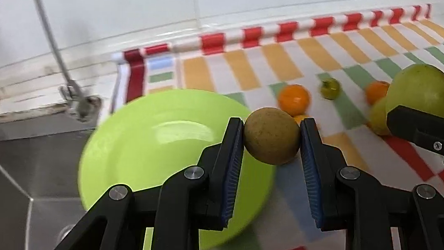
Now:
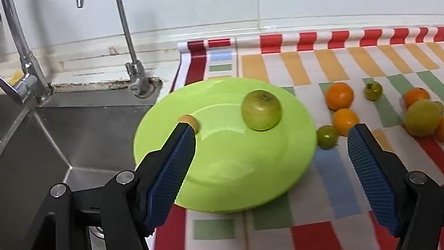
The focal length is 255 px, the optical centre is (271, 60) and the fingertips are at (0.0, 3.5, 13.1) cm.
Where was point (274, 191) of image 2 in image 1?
[237, 224]
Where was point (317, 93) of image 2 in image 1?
[268, 97]
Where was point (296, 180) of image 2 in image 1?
[259, 207]
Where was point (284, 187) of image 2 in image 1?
[248, 218]
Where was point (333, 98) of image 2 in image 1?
[287, 103]
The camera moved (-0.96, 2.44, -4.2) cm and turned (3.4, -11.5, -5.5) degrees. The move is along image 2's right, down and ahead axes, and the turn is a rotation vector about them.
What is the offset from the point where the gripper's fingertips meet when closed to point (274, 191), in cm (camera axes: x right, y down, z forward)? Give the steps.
Match in image 1: (237, 224)
Lens distortion: too large to triangulate
Depth ≈ 22.1 cm
Right of the camera ≈ 0.3 cm
Down from the camera ≈ 12.5 cm
From the fingertips = (right, down, depth) - fingertips = (0.3, 12.5, 22.1) - (0.0, 3.5, 13.1) = (0.3, 9.0, 9.0) cm
Would the fingertips close on that exact spot? no
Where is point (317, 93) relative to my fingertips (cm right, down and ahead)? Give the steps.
Match in image 1: (268, 97)
Lens distortion: small
With the camera's turn undone = (268, 97) rotated by (-3.4, 11.5, 5.5) degrees = (316, 115)
Shift in y = 115 - 93 = 22 px
Pixels from centre = 115 - 60 = 55 px
Depth = (focal length · move down - pixels from centre · move ahead) / shift = (255 · 2.44 - 55 · (-4.2)) / 22 = (622.2 - (-231)) / 22 = 853.2 / 22 = 38.8 cm
Right of the camera = (x - centre x) · depth / focal length = (317 - 271) · 38.8 / 255 = 7.0 cm
Down from the camera = (y - centre y) · depth / focal length = (93 - 60) · 38.8 / 255 = 5.0 cm
From the fingertips = (right, down, depth) - fingertips = (7.0, 5.0, 38.8) - (0.0, 3.5, 13.1) = (7.0, 1.5, 25.7) cm
Would the fingertips close on that exact spot? no
